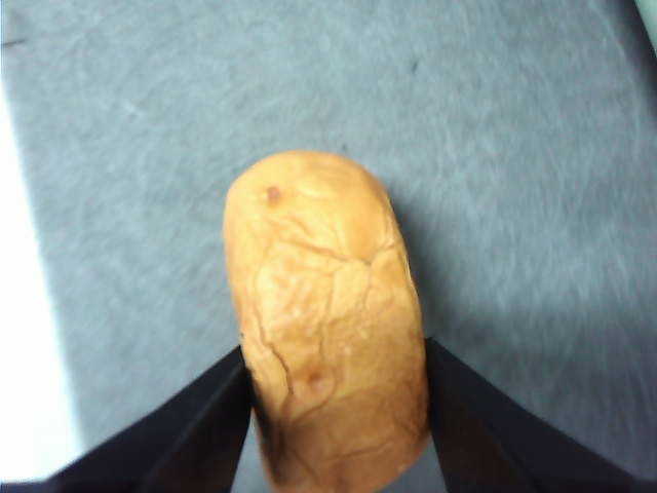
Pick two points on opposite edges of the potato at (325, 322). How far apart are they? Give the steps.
Real size ~ 4.2 cm
Edges: (240, 338), (419, 305)
Apparent size = sqrt((419 - 240)**2 + (338 - 305)**2) = 182 px
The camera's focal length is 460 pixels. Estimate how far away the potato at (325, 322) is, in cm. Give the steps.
Distance = focal length * real size / apparent size = 460 * 4.2 / 182 = 10.6 cm
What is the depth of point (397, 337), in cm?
10.5
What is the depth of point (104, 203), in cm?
15.7
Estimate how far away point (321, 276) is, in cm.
10.4
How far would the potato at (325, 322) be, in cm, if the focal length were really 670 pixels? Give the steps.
Distance = focal length * real size / apparent size = 670 * 4.2 / 182 = 15.5 cm
